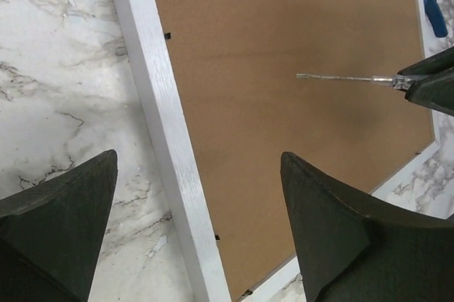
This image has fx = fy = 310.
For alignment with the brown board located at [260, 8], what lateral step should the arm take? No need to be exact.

Right 2 inches.

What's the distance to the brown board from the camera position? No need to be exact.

10 inches.

